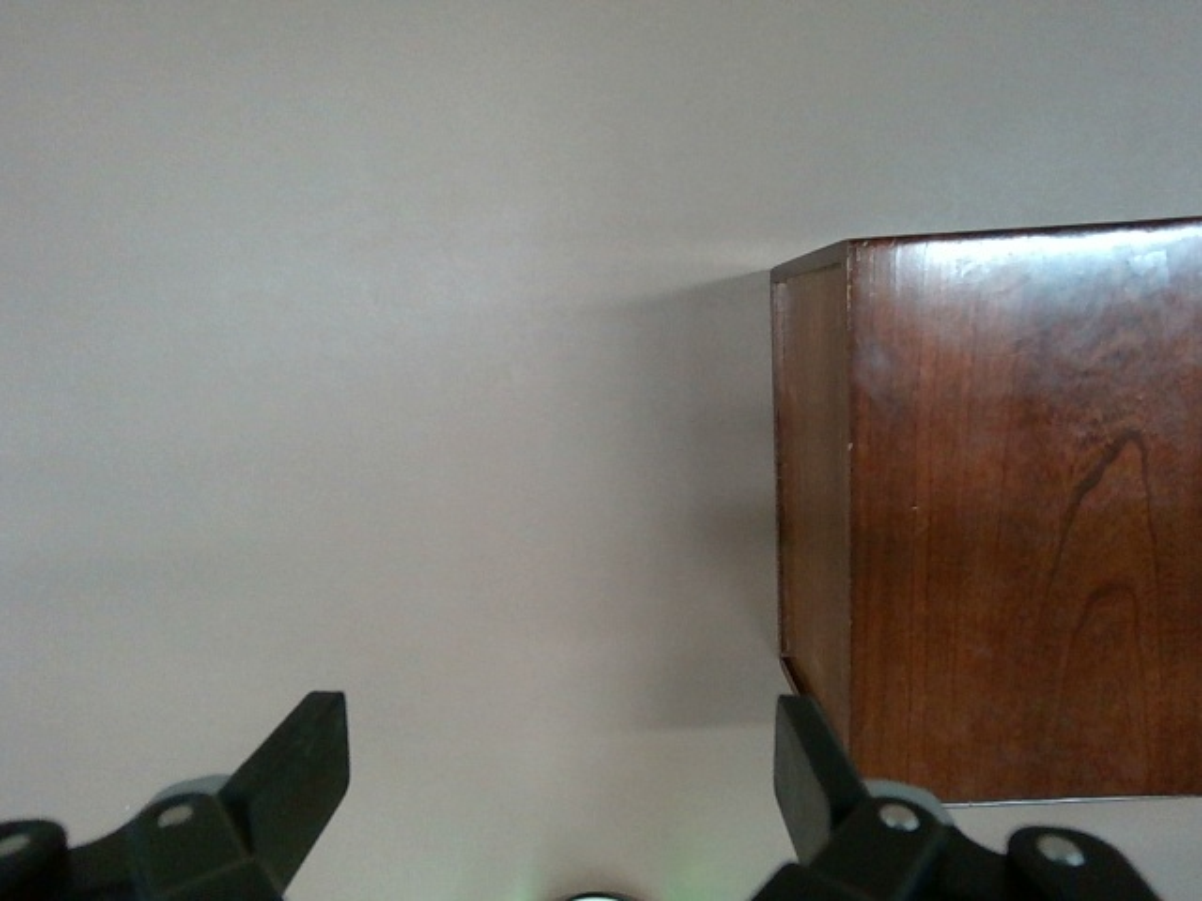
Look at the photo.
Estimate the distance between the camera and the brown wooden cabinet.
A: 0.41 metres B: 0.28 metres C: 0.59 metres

A

